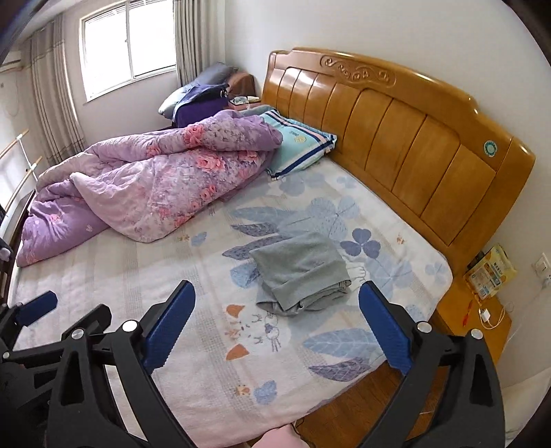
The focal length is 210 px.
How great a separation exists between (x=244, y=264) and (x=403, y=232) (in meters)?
0.627

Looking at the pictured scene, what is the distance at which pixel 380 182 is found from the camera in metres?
0.856

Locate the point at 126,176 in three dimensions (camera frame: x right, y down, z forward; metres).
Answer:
(-0.660, -0.212, 0.760)

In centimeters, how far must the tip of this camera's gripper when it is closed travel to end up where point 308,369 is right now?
47.0

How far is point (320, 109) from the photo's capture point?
1036 mm

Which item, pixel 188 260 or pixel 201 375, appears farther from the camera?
pixel 188 260

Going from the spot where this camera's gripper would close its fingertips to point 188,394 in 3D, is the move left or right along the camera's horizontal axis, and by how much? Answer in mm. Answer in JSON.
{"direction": "left", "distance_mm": 218}

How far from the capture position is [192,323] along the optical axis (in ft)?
1.698

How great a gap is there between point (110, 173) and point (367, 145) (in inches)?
48.48

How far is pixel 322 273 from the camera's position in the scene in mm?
580

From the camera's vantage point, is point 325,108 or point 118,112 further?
point 118,112

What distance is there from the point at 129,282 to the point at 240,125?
72.7cm

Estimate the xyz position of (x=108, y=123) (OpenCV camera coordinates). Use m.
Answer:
(-2.296, -1.395, 2.001)

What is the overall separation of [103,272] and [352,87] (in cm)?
134.0

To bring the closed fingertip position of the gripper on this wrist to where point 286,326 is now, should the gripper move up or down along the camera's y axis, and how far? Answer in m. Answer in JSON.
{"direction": "down", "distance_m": 0.243}

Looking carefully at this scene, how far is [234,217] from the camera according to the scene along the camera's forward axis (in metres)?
0.809

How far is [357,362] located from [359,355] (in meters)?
0.020

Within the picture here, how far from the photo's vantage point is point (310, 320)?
546mm

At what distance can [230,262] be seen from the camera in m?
0.670

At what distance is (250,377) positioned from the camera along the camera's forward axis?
43.0cm

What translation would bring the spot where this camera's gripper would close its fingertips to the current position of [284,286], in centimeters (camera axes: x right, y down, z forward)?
(2.5, 13.4, 43.9)

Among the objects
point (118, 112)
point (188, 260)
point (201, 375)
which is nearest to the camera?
point (201, 375)

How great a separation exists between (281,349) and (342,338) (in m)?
0.169

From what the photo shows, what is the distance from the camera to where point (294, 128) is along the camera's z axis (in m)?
1.129

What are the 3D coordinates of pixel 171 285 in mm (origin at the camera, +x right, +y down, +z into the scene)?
(-330, 196, 599)

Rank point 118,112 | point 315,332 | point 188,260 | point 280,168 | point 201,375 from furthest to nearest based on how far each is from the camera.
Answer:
point 118,112 → point 280,168 → point 188,260 → point 315,332 → point 201,375

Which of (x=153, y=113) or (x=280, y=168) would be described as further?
(x=153, y=113)
